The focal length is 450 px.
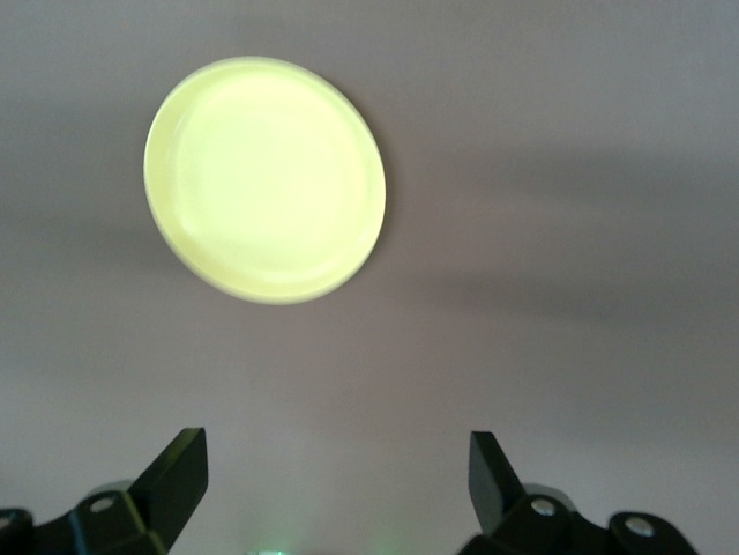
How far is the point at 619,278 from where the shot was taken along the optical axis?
367mm

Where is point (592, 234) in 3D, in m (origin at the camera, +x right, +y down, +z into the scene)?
(0.175, -0.036, 0.353)

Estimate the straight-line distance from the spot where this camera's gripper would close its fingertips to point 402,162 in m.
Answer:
0.23

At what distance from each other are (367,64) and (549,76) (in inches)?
4.96

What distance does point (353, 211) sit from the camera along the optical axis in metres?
0.35

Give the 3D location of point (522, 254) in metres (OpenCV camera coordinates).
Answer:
(0.122, -0.020, 0.364)

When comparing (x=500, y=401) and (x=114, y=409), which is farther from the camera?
(x=114, y=409)

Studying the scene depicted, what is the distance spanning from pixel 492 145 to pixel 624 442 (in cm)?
32.6

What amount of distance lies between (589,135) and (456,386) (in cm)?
24.4

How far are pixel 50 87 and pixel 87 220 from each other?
0.343ft

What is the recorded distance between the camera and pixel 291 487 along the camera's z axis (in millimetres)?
503

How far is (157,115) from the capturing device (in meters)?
0.32

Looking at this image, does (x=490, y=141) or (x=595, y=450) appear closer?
(x=490, y=141)

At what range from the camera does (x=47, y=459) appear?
0.51 metres

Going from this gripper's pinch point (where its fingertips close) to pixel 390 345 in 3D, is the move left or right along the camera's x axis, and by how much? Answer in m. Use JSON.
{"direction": "right", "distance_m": 0.028}

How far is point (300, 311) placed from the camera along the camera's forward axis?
0.40 meters

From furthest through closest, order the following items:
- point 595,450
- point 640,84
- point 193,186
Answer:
point 595,450
point 193,186
point 640,84

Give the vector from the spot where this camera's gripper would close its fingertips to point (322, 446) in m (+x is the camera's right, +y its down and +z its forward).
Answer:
(-0.042, 0.118, 0.309)

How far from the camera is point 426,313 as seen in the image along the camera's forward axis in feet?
1.29

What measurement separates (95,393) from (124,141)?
10.74 inches

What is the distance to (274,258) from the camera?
14.81 inches

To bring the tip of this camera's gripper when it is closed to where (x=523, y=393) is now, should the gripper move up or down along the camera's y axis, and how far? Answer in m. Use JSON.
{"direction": "down", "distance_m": 0.049}

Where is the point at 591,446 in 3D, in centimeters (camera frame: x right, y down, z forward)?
(22.0, 16.8, 44.5)

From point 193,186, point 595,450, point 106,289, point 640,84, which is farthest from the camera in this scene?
point 595,450

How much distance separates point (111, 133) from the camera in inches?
13.63

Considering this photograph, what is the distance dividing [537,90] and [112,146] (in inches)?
12.78
